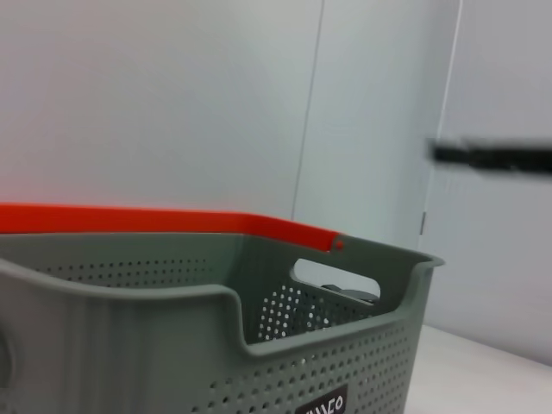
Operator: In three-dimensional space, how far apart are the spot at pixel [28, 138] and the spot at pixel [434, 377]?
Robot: approx. 58.7 centimeters
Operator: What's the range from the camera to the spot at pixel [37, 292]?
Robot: approx. 23.6 centimeters
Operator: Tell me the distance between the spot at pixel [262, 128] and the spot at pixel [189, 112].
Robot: approx. 11.1 centimeters
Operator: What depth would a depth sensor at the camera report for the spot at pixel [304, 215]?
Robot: approx. 72.1 centimeters
